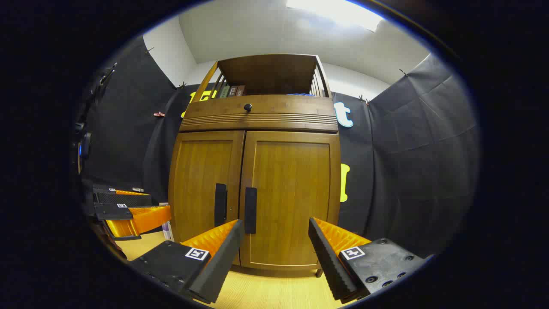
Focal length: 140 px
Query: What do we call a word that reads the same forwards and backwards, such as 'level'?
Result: It is called a palindrome.
Query: Can you tell if the dark vertical handle at (220, 204) is closer to the camera than the wooden double-door shoe cabinet at (257, 180)? Write 1 for yes and 0 for no.
Result: 1
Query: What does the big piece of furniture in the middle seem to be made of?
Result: It seems to be made of wood.
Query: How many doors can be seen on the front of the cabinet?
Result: Two doors
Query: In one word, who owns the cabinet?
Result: Unknown
